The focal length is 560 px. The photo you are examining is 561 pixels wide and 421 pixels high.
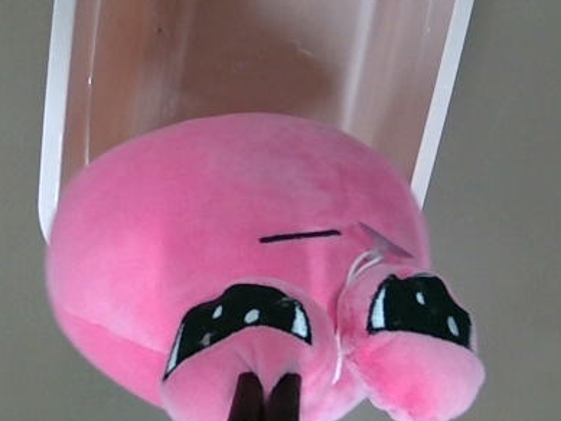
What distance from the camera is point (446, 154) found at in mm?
492

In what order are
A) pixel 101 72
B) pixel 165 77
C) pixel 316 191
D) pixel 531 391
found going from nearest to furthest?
pixel 316 191 < pixel 101 72 < pixel 165 77 < pixel 531 391

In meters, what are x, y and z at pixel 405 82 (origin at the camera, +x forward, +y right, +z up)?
(0.406, 0.093, 0.094)

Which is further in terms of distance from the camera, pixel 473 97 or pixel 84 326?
pixel 473 97

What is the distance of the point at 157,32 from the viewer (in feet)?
1.454

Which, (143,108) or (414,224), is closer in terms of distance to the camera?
(414,224)

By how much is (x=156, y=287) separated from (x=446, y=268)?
37.0 centimetres

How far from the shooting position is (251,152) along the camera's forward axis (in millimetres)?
236

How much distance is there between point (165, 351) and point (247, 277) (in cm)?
4.1

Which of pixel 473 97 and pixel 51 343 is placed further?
pixel 51 343

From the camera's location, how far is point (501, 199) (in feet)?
1.660

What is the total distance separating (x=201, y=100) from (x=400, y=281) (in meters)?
0.316

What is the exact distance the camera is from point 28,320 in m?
0.514

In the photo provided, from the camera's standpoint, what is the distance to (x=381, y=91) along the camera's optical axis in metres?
0.461

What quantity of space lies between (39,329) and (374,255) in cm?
41.0

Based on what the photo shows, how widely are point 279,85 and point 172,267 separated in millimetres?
282

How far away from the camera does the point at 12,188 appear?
482mm

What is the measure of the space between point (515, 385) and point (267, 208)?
0.457 meters

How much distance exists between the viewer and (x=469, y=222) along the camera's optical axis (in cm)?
51.1

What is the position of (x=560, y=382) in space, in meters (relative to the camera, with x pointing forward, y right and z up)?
(0.562, 0.289, -0.178)

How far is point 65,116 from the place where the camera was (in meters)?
0.324

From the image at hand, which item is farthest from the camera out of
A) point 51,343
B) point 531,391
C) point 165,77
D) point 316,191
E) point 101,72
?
point 531,391

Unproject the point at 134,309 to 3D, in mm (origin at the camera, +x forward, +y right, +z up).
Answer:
(213, -55, -37)
